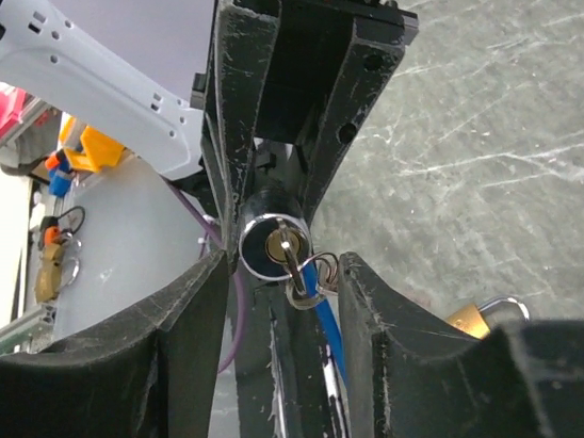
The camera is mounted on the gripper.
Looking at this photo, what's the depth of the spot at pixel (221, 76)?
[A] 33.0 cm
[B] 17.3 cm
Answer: B
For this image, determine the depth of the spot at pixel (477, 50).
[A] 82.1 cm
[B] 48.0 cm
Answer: B
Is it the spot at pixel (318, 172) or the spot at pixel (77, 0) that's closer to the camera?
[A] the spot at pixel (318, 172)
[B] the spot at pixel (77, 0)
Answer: A
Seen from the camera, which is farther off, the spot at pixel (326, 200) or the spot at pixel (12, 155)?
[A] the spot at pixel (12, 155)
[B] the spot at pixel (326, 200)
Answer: A
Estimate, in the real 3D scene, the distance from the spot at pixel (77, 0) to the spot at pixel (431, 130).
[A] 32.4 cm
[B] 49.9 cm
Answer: B
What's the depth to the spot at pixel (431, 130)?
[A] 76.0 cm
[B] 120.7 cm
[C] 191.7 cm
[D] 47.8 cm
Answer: D
